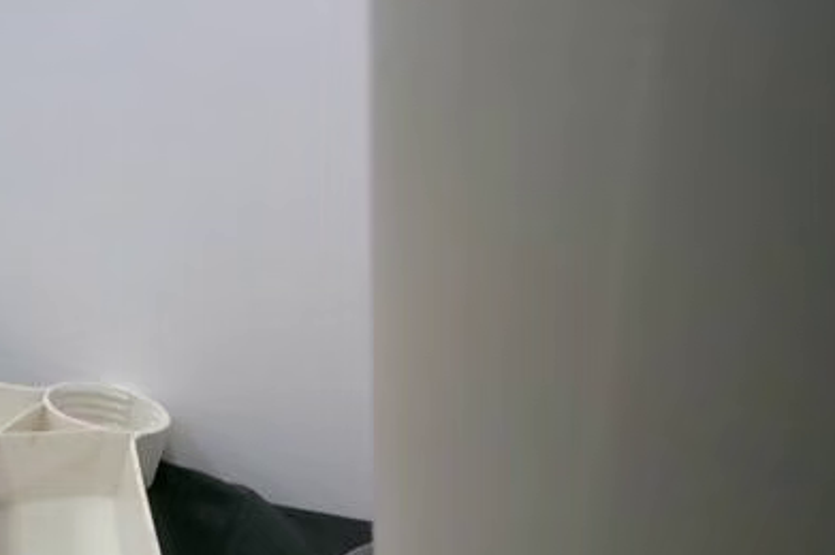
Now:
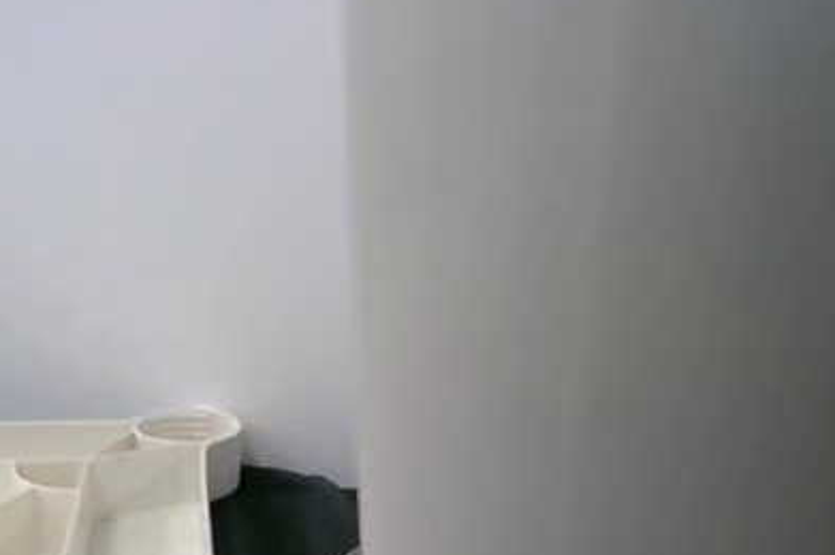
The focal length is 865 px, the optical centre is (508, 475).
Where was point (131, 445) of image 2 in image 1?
[42, 422]
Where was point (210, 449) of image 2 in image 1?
[139, 441]
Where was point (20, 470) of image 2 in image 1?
out of view
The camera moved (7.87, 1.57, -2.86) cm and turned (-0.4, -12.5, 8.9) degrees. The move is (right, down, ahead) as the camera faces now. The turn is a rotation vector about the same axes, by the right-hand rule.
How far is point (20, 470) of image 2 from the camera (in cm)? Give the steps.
In image 1: out of view, so can't triangulate
Depth ≈ 43.1 cm
